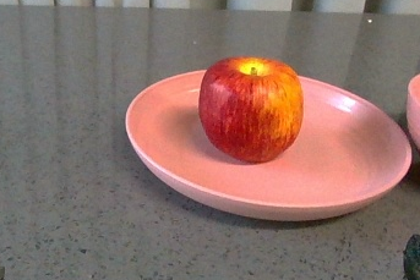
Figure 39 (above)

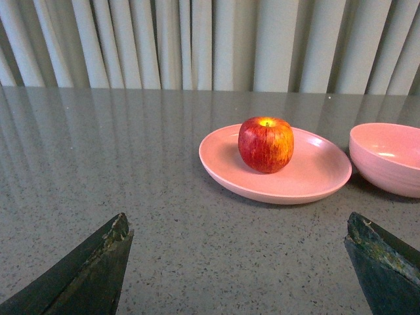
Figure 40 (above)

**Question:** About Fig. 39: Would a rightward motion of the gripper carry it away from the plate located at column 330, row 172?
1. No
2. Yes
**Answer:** 1

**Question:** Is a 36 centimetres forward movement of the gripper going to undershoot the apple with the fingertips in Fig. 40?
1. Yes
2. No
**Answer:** 2

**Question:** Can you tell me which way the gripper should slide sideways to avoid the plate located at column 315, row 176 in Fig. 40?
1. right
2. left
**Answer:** 2

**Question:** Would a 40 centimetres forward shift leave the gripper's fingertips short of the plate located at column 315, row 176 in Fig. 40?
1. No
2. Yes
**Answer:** 1

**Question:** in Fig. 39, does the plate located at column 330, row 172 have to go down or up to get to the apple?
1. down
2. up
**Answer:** 2

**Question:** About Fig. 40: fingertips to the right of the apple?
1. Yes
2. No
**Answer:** 2

